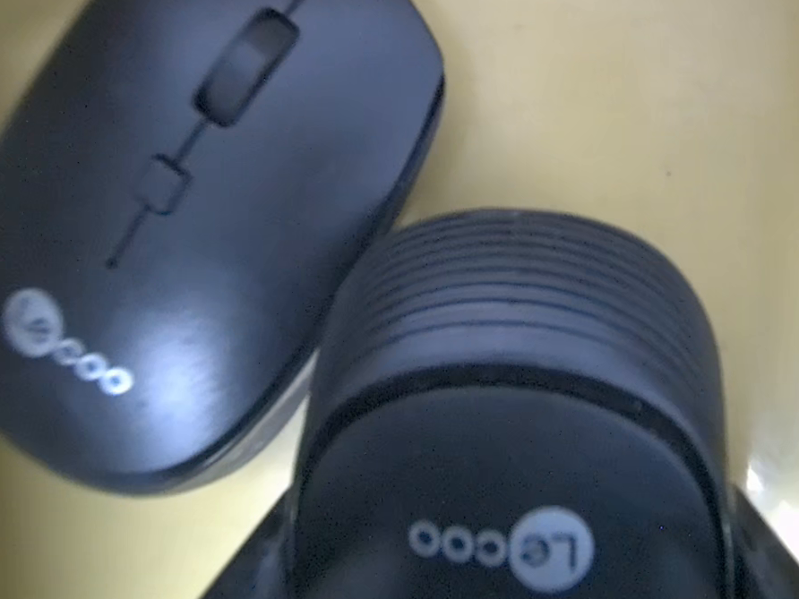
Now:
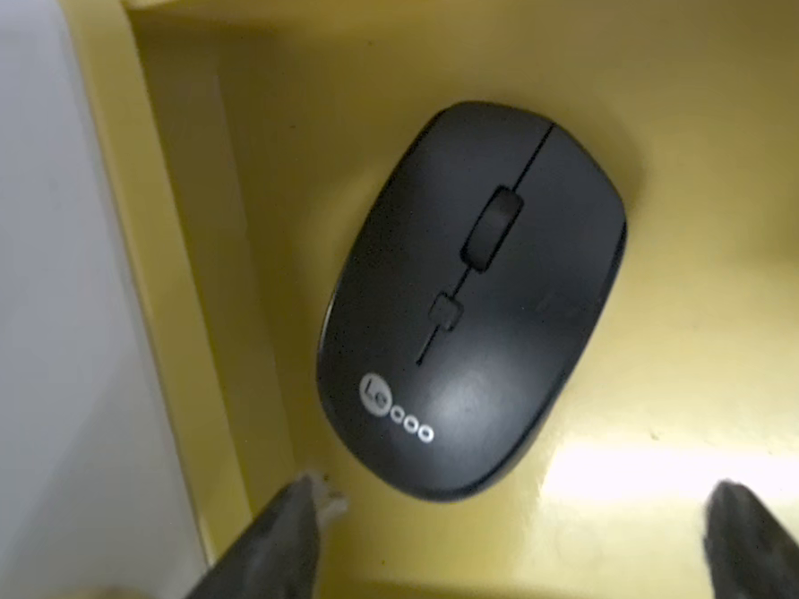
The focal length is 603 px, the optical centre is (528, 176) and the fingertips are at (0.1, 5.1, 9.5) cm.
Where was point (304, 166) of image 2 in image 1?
out of view
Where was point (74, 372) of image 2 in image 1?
out of view
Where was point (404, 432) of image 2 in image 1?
[77, 380]
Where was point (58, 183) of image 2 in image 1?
out of view
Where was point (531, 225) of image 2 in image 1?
[307, 67]
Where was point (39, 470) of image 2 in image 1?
out of view
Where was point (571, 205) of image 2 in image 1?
[368, 46]
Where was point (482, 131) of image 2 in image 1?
out of view
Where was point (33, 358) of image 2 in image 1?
out of view
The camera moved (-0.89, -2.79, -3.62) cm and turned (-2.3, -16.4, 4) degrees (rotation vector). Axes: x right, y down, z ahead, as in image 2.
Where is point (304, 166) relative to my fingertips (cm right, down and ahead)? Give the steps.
In image 1: out of view, so can't triangulate
Depth by eye ≈ 18.0 cm
Right of the camera = (x - centre x) · depth / focal length = (304 - 528) · 18.0 / 603 = -6.7 cm
Down from the camera = (y - centre y) · depth / focal length = (166 - 176) · 18.0 / 603 = -0.3 cm
From the fingertips = (right, down, depth) - fingertips = (-6.7, -0.3, 18.0) - (0.1, 5.1, 9.5) = (-6.8, -5.4, 8.5) cm
Would the fingertips close on that exact spot? no
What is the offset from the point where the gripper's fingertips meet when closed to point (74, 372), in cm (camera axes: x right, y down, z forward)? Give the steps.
In image 1: out of view, so can't triangulate
Depth by eye ≈ 9.6 cm
Right of the camera ≈ -7.2 cm
Down from the camera ≈ 2.9 cm
From the fingertips = (right, down, depth) - fingertips = (-7.2, 2.9, 9.6) - (0.1, 5.1, 9.5) = (-7.3, -2.2, 0.1) cm
Would the fingertips close on that exact spot? no
